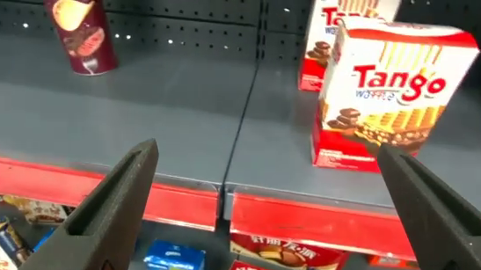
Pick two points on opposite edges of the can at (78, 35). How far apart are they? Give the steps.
Physical size ~ 6.4 cm
Edges: (61, 40), (108, 28)
Size in the image = sqrt((108 - 61)**2 + (40 - 28)**2) = 49 px
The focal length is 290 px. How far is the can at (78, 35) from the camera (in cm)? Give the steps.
Depth = focal length * physical size / size in the image = 290 * 6.4 / 49 = 37.9 cm
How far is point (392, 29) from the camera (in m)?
0.22
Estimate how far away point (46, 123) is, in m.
0.33
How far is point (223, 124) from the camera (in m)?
0.35
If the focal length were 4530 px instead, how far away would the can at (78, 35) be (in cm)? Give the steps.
Depth = focal length * physical size / size in the image = 4530 * 6.4 / 49 = 591.7 cm
